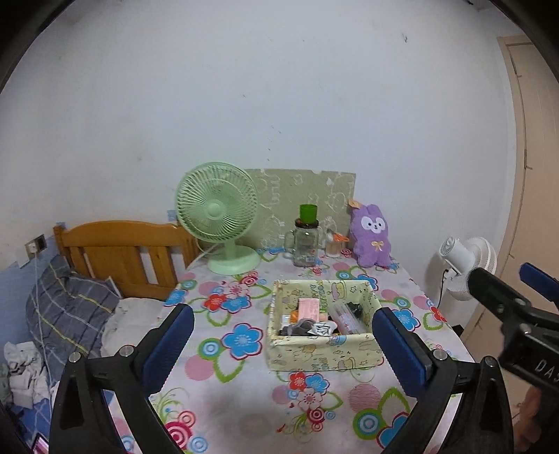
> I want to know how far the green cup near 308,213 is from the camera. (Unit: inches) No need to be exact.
Around 24 in.
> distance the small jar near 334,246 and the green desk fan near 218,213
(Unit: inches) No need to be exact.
Around 16 in.
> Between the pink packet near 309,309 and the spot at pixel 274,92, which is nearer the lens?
The pink packet near 309,309.
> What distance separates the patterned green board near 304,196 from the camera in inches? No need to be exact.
Around 29 in.
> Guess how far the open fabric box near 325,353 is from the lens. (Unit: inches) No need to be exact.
Around 12 in.
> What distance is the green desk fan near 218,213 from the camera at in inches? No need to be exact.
Around 20 in.
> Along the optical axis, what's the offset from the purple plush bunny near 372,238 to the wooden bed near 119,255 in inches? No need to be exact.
Around 4 in.
